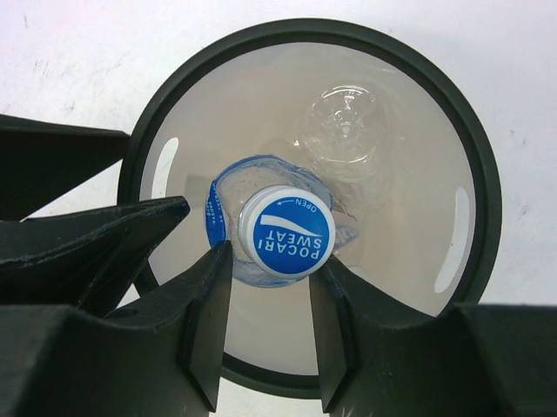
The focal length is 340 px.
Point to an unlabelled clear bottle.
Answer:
[345,131]

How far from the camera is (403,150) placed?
18.8cm

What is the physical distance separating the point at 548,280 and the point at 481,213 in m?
0.314

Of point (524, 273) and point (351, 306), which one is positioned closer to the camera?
point (351, 306)

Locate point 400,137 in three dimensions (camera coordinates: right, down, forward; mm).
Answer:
(68, -38, 186)

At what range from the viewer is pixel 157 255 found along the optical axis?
0.198m

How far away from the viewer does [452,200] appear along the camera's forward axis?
176 millimetres

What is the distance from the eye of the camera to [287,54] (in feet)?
0.577

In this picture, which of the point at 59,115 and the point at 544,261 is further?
the point at 59,115

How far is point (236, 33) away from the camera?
0.167 m

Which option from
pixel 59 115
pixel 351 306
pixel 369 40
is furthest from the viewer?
pixel 59 115

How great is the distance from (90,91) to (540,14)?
0.542m

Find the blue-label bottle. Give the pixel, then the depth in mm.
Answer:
(282, 230), 106 mm

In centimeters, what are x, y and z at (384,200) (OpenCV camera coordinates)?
(6.2, -0.4, 19.8)

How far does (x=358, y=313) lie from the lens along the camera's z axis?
7.4 cm

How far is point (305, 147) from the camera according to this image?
20.5cm

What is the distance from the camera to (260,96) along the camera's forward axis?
0.632 feet

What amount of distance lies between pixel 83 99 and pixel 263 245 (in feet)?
1.498

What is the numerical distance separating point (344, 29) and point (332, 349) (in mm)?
145
